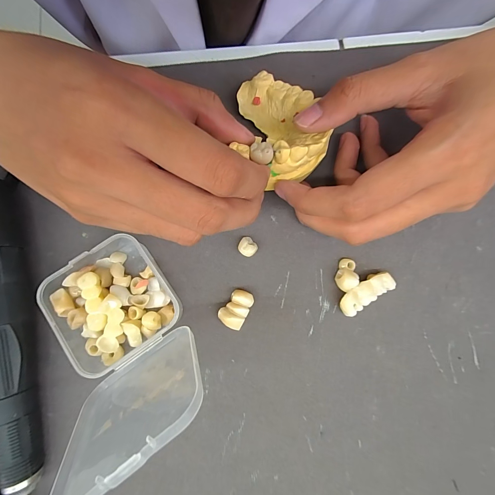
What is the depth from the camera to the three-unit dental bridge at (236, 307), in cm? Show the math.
Opposite edges: (245, 290), (226, 326)
Physical size across the view ≈ 2.2 cm
Apparent size = sqrt((245 - 226)^2 + (326 - 290)^2) = 41 px
Focal length ≈ 270 px
Distance from the camera = focal length * physical size / apparent size = 270 * 2.2 / 41 = 14.5 cm
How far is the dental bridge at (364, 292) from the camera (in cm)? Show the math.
Opposite edges: (340, 310), (390, 276)
Physical size across the view ≈ 3.3 cm
Apparent size = sqrt((390 - 340)^2 + (310 - 276)^2) = 60 px
Distance from the camera = focal length * physical size / apparent size = 270 * 3.3 / 60 = 14.8 cm
